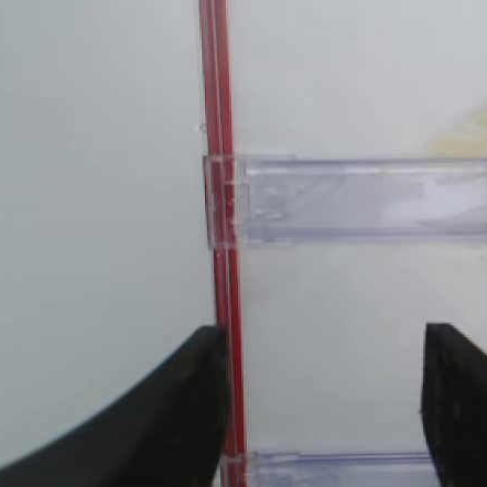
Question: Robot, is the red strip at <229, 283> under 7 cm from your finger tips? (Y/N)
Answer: N

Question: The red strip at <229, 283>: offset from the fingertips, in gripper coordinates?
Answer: left 4.1 cm, down 3.5 cm, forward 11.1 cm

